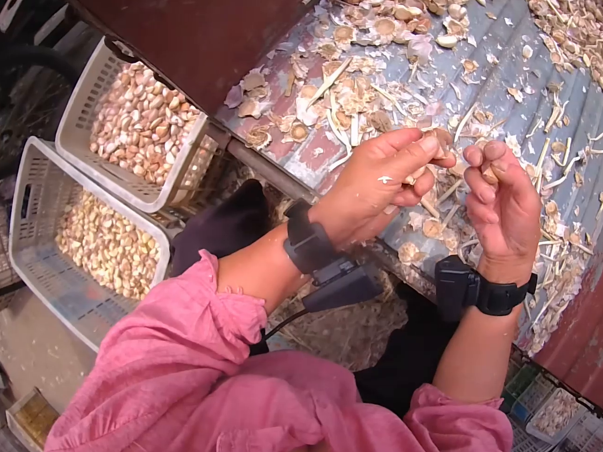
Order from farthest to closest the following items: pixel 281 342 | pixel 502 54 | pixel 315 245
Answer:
pixel 281 342, pixel 502 54, pixel 315 245

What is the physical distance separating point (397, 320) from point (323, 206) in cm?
59.2

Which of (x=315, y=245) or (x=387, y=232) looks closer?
(x=315, y=245)

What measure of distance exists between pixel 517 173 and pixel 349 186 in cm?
14.2

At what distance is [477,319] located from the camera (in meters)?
0.239

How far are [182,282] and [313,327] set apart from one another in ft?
1.392

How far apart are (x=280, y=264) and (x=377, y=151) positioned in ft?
0.406

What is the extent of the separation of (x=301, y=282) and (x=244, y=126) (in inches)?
7.08

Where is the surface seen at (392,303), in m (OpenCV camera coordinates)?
(0.215, 0.187, 0.648)

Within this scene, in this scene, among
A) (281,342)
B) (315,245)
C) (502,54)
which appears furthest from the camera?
(281,342)

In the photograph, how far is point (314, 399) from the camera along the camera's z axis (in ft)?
0.813

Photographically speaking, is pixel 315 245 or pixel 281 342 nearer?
pixel 315 245

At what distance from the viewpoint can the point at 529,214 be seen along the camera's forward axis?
183 millimetres

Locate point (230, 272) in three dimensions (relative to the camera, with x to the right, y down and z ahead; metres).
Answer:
(-0.063, 0.041, 0.245)

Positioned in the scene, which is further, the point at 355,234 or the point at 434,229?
the point at 434,229

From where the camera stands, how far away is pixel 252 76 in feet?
0.949

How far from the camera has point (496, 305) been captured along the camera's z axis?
224 millimetres

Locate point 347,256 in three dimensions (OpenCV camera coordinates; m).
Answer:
(0.040, 0.027, 0.250)

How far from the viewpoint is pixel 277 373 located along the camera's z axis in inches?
14.22

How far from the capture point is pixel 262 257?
0.788ft

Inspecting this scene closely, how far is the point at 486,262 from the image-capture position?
24.1 centimetres

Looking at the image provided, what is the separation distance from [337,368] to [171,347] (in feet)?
0.924

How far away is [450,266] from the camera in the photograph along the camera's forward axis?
252 millimetres
